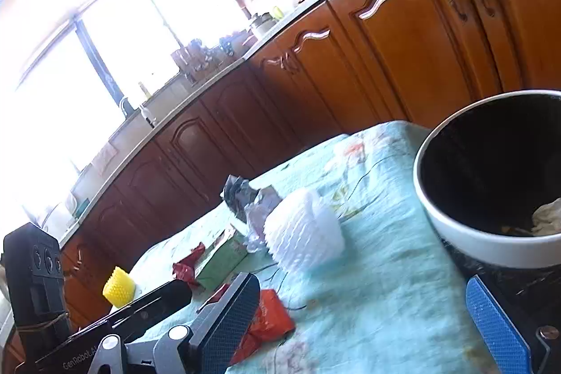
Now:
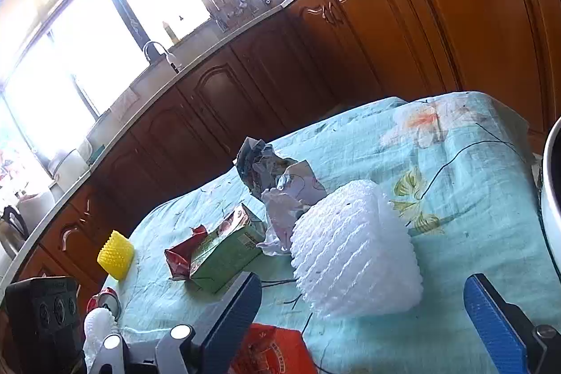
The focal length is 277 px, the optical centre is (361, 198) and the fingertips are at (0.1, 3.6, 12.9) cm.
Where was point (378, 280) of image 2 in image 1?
[317, 244]
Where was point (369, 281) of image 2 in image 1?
[312, 246]
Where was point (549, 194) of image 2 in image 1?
[415, 177]
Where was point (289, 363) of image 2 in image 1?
[268, 309]
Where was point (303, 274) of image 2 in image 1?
[275, 250]
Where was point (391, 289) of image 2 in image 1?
[325, 247]
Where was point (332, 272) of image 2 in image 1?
[291, 246]
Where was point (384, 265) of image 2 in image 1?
[318, 234]
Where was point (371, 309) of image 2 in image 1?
[316, 263]
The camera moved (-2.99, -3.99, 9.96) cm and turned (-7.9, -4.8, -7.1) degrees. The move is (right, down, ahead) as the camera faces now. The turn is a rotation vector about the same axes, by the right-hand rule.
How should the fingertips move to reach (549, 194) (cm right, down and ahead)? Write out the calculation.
Same point in image 1: (415, 177)
Lens distortion: too large to triangulate
Depth: about 12.0 cm
Right of the camera: about 9.8 cm
Down from the camera: about -0.2 cm
Offset = (right, down, depth) - fingertips = (9.8, -0.2, 12.0) - (0.1, 3.6, 12.9) = (9.7, -3.8, -0.9) cm
Between the fingers? no
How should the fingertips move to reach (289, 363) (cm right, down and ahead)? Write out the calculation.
Same point in image 1: (268, 309)
Lens distortion: too large to triangulate
Depth: about 13.3 cm
Right of the camera: about -4.1 cm
Down from the camera: about 9.4 cm
Offset = (right, down, depth) - fingertips = (-4.1, 9.4, 13.3) - (0.1, 3.6, 12.9) = (-4.2, 5.8, 0.4) cm
Between the fingers? no
